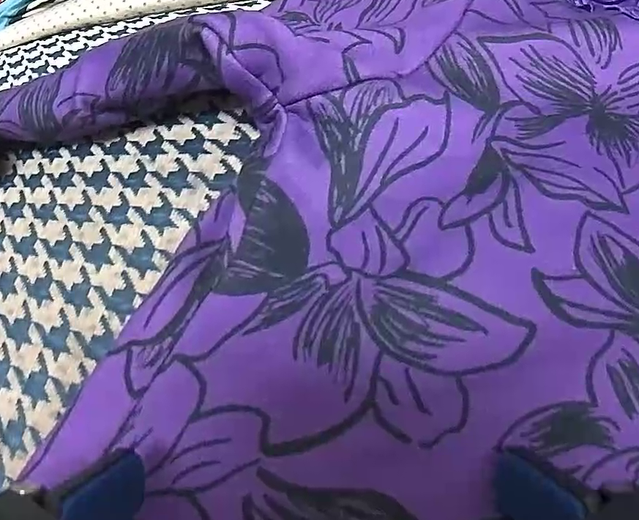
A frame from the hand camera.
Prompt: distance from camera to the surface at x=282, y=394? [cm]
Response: 16.9cm

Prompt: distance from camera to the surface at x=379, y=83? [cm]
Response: 21.9cm

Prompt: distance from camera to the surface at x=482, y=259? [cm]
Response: 18.4cm

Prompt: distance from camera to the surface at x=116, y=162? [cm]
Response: 27.0cm

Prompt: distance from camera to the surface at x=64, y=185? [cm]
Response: 27.0cm

